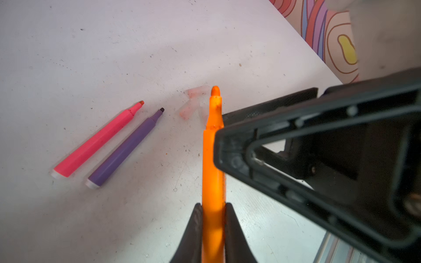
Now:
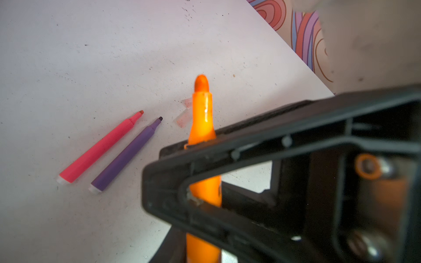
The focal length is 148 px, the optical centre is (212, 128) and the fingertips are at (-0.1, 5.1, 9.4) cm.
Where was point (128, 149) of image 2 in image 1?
[127, 142]
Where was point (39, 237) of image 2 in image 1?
[34, 234]
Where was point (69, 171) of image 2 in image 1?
[64, 165]
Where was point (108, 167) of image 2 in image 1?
[106, 161]
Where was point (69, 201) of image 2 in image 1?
[65, 197]
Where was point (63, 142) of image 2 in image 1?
[58, 134]
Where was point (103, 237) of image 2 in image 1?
[101, 234]
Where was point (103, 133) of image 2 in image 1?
[100, 124]
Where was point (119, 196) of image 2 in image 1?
[118, 191]
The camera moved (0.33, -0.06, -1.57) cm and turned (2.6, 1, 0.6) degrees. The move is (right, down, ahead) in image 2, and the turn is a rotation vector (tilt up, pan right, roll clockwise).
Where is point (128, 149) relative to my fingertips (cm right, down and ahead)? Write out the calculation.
In image 1: (127, 142)
Lens distortion: small
Corrected for the turn = (127, 142) rotated by (-2.6, -1, -0.6) degrees = (123, 150)
Disparity in x = 123 - 128 = -5 px, too small to triangulate
Depth: about 19.9 cm
Right of the camera: about -11.3 cm
Down from the camera: about 2.6 cm
From the fingertips = (right, down, depth) - fingertips = (-11.3, 2.6, 19.9) - (-0.1, 5.1, 9.4) = (-11.2, -2.5, 10.5) cm
Between the fingers? no
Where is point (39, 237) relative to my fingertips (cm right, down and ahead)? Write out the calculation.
In image 1: (34, 234)
Lens distortion: small
Corrected for the turn = (34, 234) rotated by (-2.6, -1, -0.6) degrees = (22, 249)
Disparity in x = 22 - 39 = -17 px
Pixels from centre = 22 - 212 = -190 px
Depth = (focal length * move right - pixels from centre * move ahead) / disparity = (148 * 0.33 - (-190) * (-1.57)) / (-17) = (48.84 - 298.3) / (-17) = -249.46 / (-17) = 14.7 cm
Right of the camera: about -17.2 cm
Down from the camera: about 10.2 cm
From the fingertips = (right, down, depth) - fingertips = (-17.2, 10.2, 14.7) - (-0.1, 5.1, 9.4) = (-17.1, 5.1, 5.3) cm
Between the fingers? no
